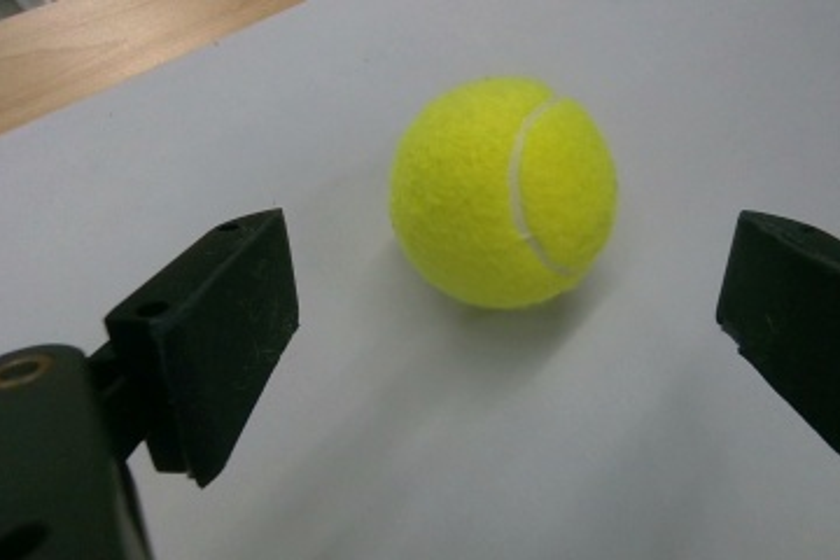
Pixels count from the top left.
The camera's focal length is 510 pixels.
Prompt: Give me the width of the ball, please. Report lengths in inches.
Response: 2.4 inches.

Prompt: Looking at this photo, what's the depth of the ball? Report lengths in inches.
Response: 4.7 inches.

